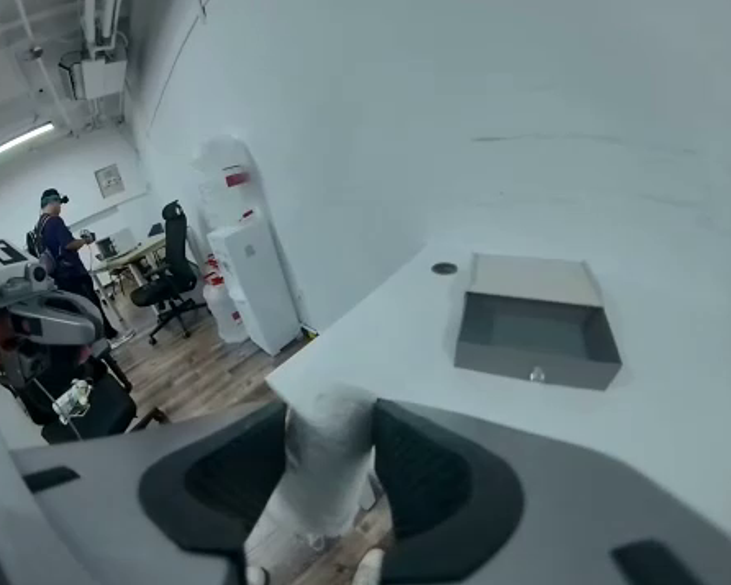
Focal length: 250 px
(1) Work out how far the spot at pixel (x=310, y=307) is from the camera's viewpoint. Give it in centimetres. Round it.
Solution: 133
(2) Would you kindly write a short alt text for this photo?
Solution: A gripper hovers near a white tabletop in a workspace, with a person standing in the background.
(3) Distance of the box seen at (x=538, y=321) from the lens, in centimetres? Round it.
Solution: 37
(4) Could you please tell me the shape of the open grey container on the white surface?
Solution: The open grey container is rectangular.
(5) For the spot at pixel (x=138, y=212) and the spot at pixel (x=184, y=218), which is farther from the camera?
Solution: spot at pixel (x=138, y=212)
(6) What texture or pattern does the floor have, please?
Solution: Wood-grain planks
(7) Camera distance of the spot at pixel (x=261, y=377), in centimetres? Round it.
Solution: 125
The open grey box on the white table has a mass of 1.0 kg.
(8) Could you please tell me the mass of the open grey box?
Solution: 1.0 kg
